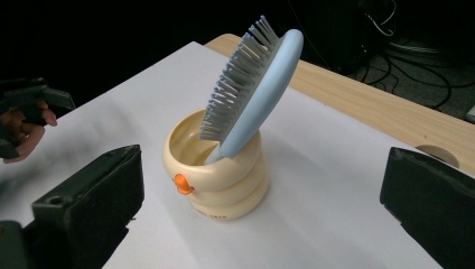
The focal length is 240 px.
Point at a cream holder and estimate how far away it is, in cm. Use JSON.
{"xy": [223, 186], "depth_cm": 22.4}
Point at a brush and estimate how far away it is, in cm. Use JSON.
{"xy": [252, 81], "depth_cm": 15.4}
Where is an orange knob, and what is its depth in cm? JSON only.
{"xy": [185, 189], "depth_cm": 22.4}
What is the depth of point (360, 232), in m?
0.242
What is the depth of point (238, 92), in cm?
16.8
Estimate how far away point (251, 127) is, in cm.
16.1
